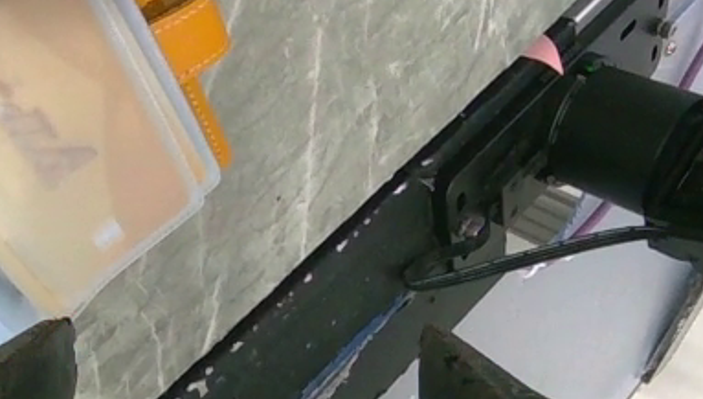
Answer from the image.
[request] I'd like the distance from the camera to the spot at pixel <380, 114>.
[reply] ~31.6cm
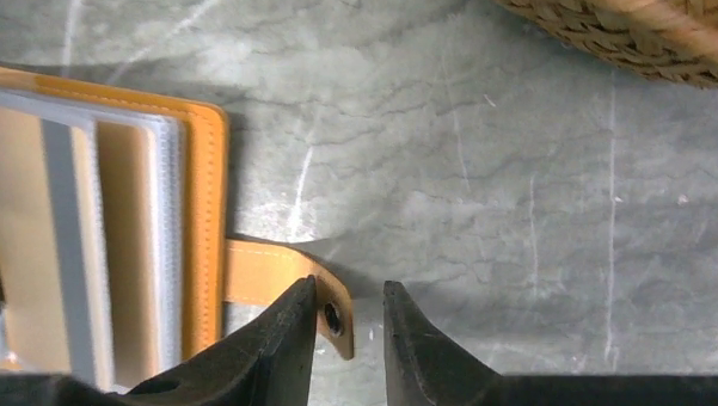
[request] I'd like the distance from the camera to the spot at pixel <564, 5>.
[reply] ~9.4cm
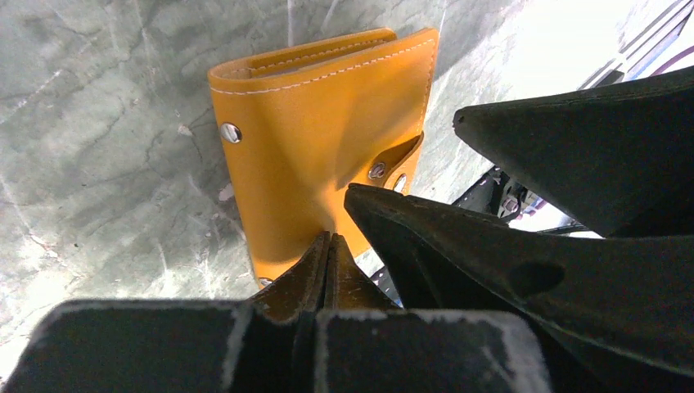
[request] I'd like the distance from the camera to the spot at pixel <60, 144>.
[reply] ~8.4cm
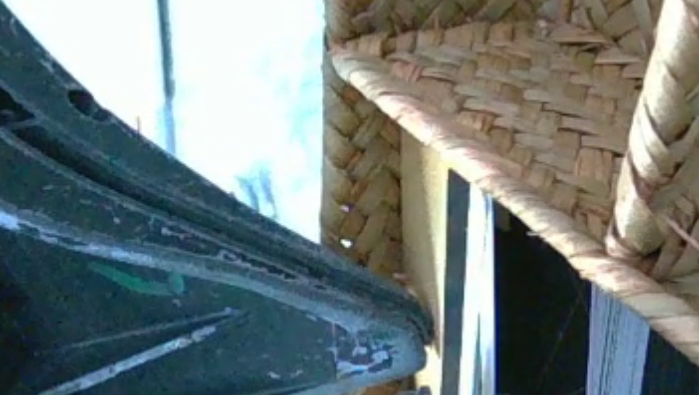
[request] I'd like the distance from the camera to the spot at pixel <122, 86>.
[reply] ~48.5cm
